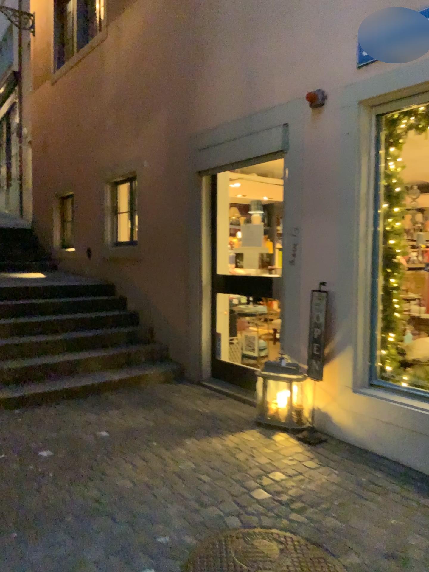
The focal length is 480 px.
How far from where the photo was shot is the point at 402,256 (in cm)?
346

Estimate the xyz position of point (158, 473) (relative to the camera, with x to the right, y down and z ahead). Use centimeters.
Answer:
(-33, 116, 286)

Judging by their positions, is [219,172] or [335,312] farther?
[219,172]

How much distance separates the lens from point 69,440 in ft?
10.9

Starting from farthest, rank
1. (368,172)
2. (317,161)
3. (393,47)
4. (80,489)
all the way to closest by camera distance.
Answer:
(317,161) → (368,172) → (393,47) → (80,489)

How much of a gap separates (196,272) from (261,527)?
112 inches

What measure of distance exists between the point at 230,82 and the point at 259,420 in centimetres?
300

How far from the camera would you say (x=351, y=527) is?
2361 millimetres

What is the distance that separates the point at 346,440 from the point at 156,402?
167 cm

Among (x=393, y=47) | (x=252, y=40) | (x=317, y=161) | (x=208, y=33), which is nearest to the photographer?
(x=393, y=47)

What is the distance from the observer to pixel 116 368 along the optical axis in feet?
15.9

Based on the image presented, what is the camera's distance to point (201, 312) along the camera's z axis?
485 cm

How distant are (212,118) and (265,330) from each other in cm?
211

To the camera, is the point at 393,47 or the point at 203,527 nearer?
the point at 203,527

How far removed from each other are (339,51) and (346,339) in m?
2.08

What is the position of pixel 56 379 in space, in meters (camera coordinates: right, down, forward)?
(-1.46, 0.93, 4.42)

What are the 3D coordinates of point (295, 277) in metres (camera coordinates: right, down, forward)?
(0.65, -0.02, 3.83)

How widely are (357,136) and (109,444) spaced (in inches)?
108

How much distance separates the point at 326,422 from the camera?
3594mm

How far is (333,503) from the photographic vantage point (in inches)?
102

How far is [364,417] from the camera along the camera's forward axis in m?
3.35

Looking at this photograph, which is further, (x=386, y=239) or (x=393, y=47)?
(x=386, y=239)

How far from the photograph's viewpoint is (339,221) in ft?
11.4
